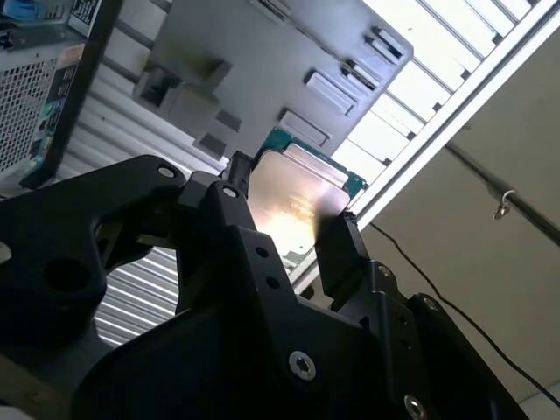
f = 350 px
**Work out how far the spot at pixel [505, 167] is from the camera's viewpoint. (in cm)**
131.5 cm.

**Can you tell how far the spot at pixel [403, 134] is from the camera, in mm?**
396 mm.

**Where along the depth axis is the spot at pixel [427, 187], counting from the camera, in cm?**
136.3 cm.

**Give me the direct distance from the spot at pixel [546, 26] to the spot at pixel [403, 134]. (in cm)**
16.1 cm.

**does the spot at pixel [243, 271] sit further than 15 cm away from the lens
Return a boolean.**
False

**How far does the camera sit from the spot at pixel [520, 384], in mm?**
2143 mm.

